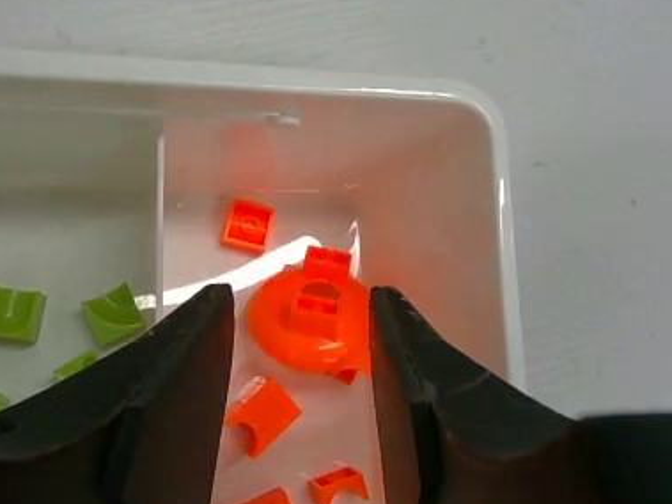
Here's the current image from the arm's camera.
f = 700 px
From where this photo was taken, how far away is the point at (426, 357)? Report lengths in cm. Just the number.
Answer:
10.1
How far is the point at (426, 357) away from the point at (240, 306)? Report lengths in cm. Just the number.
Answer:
15.4
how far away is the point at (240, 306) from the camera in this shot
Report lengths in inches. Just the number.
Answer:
9.8
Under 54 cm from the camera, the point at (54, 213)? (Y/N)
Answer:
Y.
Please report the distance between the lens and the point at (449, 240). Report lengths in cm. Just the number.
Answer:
20.1
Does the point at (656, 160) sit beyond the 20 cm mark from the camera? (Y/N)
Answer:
Y.
